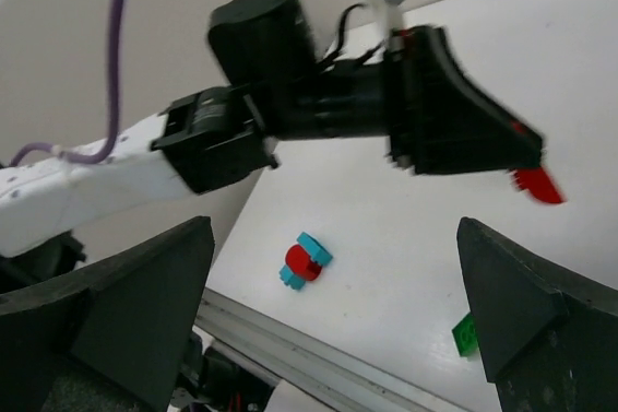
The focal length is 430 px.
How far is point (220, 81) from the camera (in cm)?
96.9
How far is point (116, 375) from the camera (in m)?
0.090
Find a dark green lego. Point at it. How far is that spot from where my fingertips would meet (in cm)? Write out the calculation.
Where the fingertips would meet: at (333, 228), depth ~ 14.9 cm
Dark green lego: at (465, 334), depth ~ 46.9 cm
Ahead = object depth - fingertip depth = 46.9 - 14.9 = 32.0 cm
Right of the fingertips ~ 13.3 cm
Down from the fingertips ~ 15.9 cm
Total distance = sqrt(ahead**2 + right**2 + down**2) = sqrt(32.0**2 + 13.3**2 + 15.9**2) = 38.1 cm
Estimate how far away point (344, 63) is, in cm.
30.9
